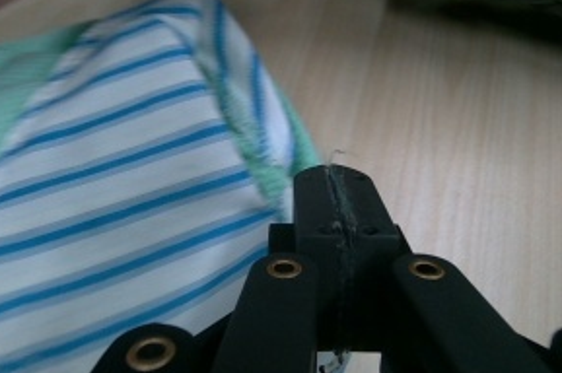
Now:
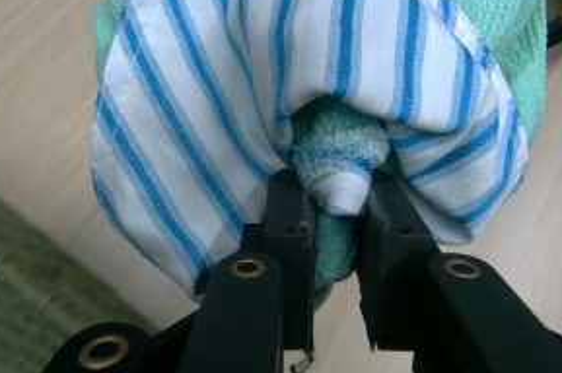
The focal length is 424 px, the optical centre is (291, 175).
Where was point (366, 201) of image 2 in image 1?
moved
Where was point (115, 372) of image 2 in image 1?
on the gripper
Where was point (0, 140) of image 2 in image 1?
out of view
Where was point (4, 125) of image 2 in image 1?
out of view
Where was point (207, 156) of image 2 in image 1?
out of view
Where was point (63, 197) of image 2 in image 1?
out of view
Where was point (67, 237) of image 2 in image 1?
out of view
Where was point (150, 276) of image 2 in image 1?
out of view
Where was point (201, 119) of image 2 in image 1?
out of view
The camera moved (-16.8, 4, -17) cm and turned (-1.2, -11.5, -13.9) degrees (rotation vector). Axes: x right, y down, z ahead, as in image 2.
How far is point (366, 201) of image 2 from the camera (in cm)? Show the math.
In image 1: it moved, so can't triangulate
Depth: about 9.2 cm
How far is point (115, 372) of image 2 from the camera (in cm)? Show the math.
In image 1: it moves with the camera, so can't triangulate
Depth: about 5.3 cm
